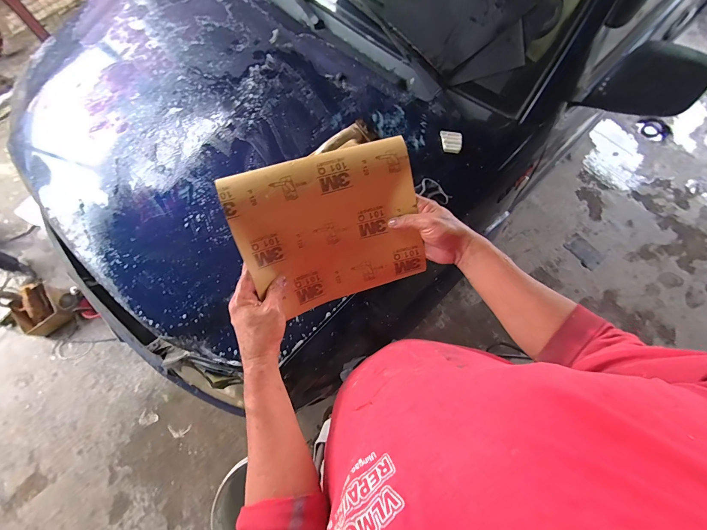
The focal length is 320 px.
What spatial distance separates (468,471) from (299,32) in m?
1.254

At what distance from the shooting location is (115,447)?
72.96 inches

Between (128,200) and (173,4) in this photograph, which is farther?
(173,4)

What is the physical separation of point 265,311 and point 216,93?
2.864 ft

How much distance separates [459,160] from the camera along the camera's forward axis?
2.921 feet

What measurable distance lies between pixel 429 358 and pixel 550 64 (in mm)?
997

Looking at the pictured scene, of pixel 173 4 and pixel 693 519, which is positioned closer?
pixel 693 519

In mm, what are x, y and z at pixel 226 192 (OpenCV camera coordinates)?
(-177, -102, 449)

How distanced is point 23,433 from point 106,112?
82.10 inches

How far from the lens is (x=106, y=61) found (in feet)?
3.677

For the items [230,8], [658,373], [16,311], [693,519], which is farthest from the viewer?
[16,311]

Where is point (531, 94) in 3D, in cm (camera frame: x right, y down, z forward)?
(52.3, -50.1, 94.3)

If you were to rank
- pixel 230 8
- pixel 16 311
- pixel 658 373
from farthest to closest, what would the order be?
pixel 16 311 > pixel 230 8 > pixel 658 373

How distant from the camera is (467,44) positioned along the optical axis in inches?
36.49

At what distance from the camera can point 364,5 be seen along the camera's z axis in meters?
1.014

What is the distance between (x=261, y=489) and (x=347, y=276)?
0.301 m

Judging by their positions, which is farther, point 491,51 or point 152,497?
point 152,497

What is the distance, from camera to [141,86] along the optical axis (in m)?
1.040

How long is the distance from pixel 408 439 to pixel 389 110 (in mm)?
891

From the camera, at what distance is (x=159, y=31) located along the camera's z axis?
43.79 inches

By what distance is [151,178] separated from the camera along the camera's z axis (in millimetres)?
941

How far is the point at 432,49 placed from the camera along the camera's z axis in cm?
98.3

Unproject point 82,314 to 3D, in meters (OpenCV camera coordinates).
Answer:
(-1.759, 0.324, 2.085)
